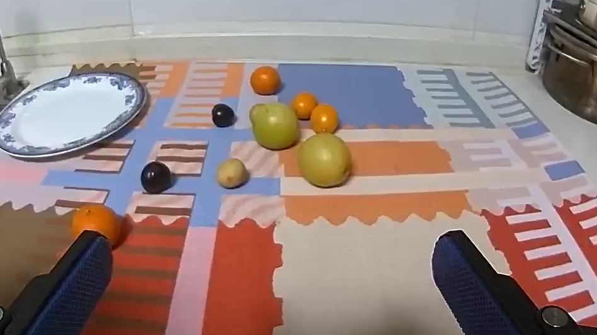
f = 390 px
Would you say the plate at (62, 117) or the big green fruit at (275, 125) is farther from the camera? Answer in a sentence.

I'd go with the plate.

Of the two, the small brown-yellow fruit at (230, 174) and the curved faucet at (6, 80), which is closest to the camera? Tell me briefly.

The small brown-yellow fruit, by the look of it.

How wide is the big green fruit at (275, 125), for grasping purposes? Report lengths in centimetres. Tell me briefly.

Approximately 4.7 cm.

